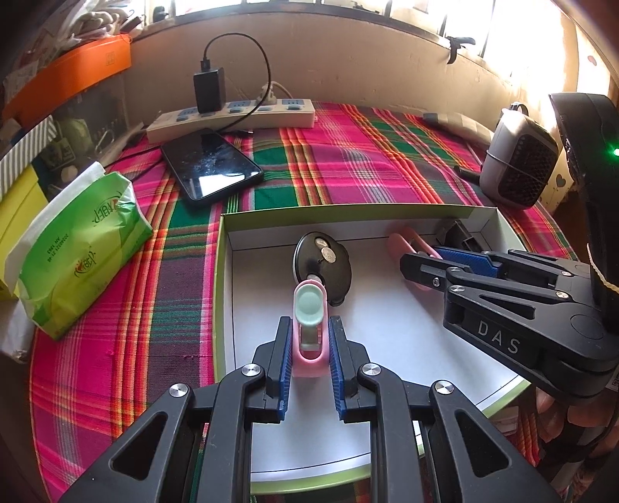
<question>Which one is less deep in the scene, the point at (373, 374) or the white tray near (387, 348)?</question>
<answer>Closer: the point at (373, 374)</answer>
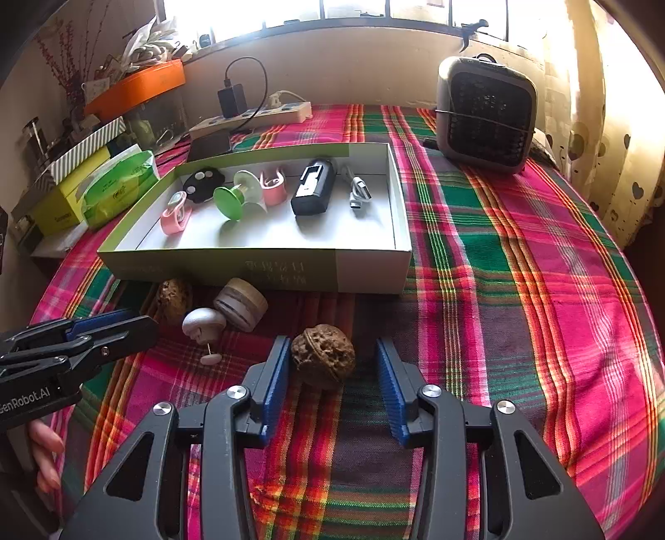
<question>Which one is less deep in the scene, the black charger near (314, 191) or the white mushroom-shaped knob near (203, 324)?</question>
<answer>Closer: the white mushroom-shaped knob</answer>
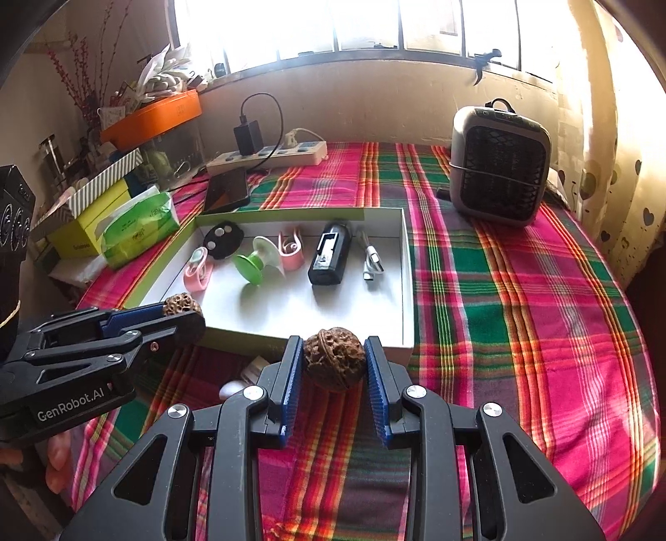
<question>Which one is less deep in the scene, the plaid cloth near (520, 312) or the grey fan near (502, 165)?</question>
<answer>Closer: the plaid cloth</answer>
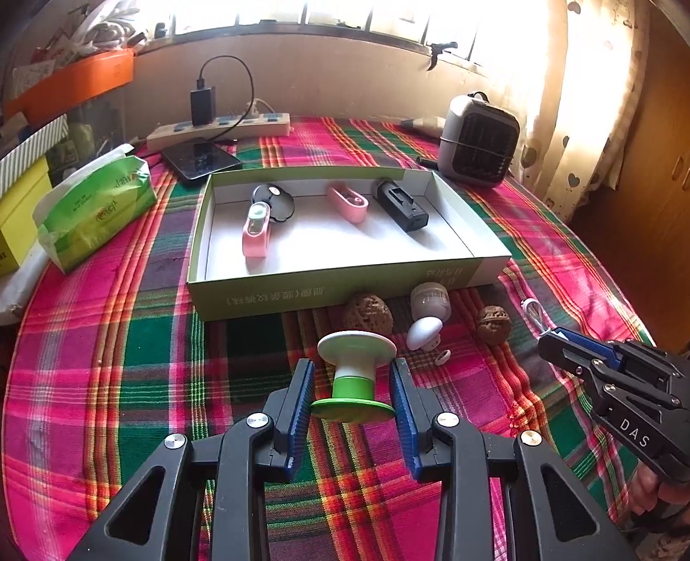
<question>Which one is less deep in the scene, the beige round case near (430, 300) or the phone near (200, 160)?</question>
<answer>Closer: the beige round case</answer>
